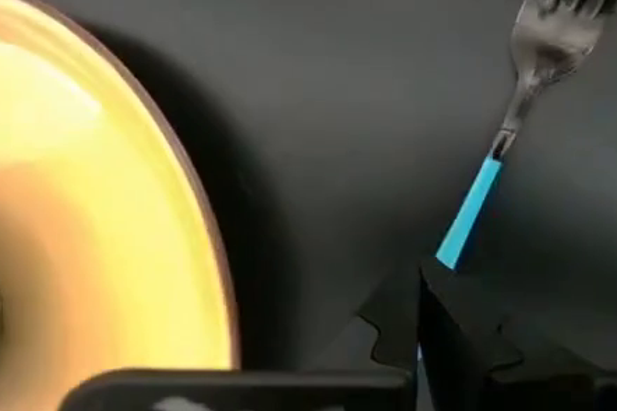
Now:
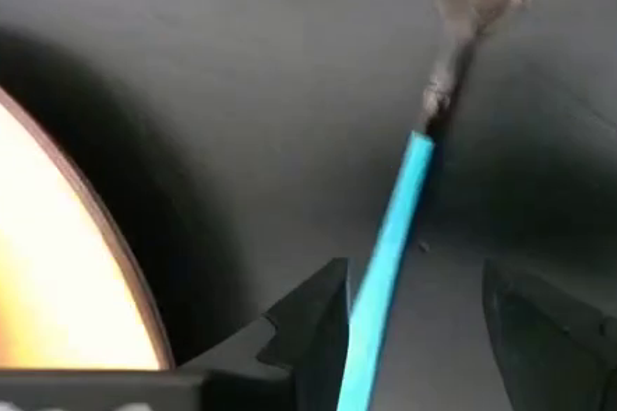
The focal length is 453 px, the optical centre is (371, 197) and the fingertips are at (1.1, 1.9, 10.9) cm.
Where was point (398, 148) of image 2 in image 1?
[464, 176]
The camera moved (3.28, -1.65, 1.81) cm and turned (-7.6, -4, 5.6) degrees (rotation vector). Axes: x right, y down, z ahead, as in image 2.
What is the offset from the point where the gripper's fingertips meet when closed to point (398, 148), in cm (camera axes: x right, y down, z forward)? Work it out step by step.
Same point in image 1: (464, 176)
Lens distortion: small
With the camera's turn undone = (464, 176) rotated by (7.6, 4, -5.6) degrees = (494, 103)
Disparity in x = 494 − 398 = 96 px
Pixels from centre = 494 − 371 = 123 px
Depth = (focal length × move right − pixels from centre × move ahead) ÷ disparity = (453 × 3.28 − 123 × 1.81) ÷ 96 = (1485.84 − 222.63) ÷ 96 = 1263.21 ÷ 96 = 13.2 cm
Right of the camera = (x − centre x) × depth ÷ focal length = (398 − 371) × 13.2 ÷ 453 = 0.8 cm
Down from the camera = (y − centre y) × depth ÷ focal length = (148 − 197) × 13.2 ÷ 453 = -1.4 cm
From the fingertips = (right, down, depth) − fingertips = (0.8, -1.4, 13.2) − (1.1, 1.9, 10.9) = (-0.3, -3.3, 2.3) cm
Is that point where the fingertips would close? no
